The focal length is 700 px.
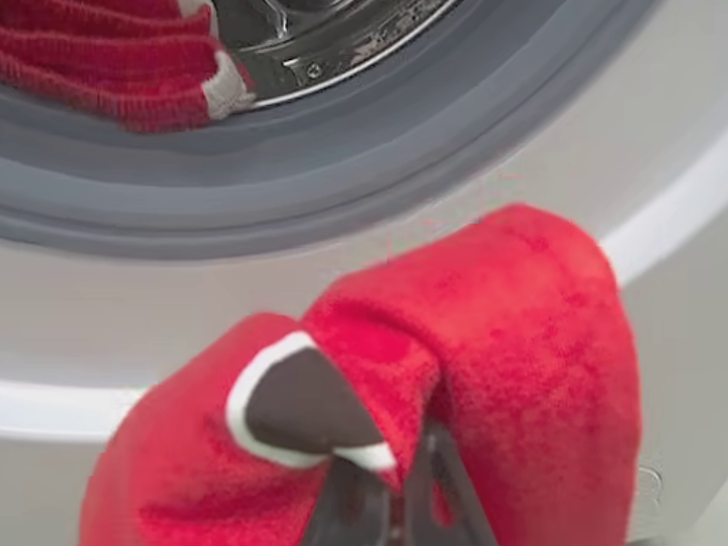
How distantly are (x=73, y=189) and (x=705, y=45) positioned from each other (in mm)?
194

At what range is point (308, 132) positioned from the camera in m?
0.227

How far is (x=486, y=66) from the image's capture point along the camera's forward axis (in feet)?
0.728

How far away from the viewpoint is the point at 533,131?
223 millimetres

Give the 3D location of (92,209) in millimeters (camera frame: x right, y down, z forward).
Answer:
(-76, -17, 203)

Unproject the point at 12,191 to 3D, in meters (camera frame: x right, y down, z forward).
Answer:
(-0.096, -0.022, 0.197)

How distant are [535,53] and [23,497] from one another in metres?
0.226

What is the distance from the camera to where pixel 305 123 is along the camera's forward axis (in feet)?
0.755

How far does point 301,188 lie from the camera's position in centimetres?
21.0

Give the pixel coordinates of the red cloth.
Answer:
[502,340]

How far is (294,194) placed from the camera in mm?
210

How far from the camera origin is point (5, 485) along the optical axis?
23.5 centimetres

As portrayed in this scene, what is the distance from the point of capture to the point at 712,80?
0.750 feet
